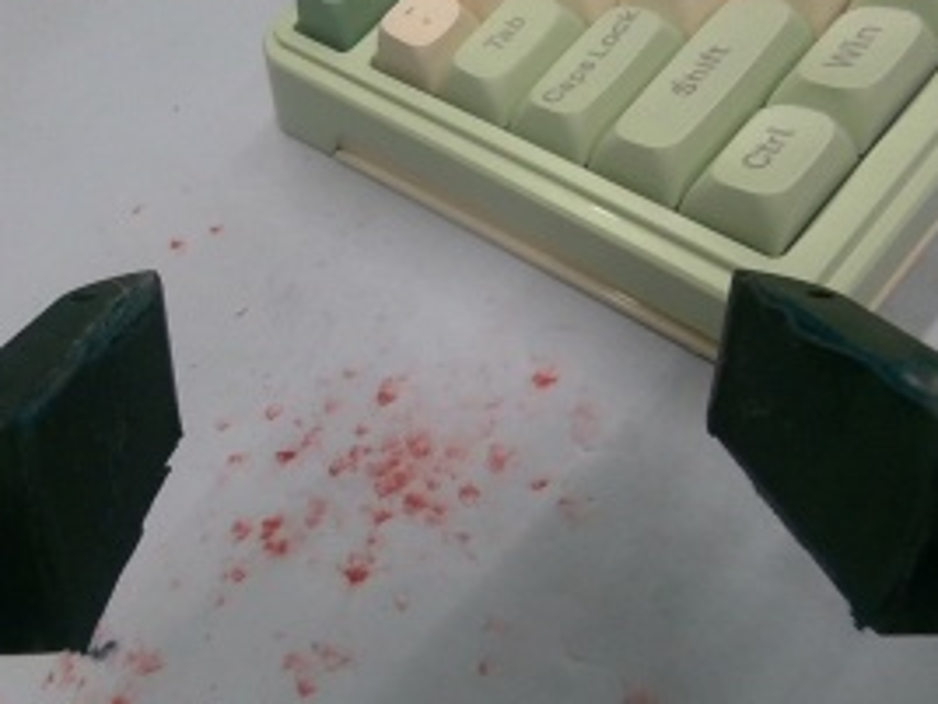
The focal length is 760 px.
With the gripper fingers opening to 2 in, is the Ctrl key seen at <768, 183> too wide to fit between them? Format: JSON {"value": false}
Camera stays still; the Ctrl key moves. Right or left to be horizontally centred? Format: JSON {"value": "left"}
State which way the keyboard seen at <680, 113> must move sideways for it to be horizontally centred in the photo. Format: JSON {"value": "left"}
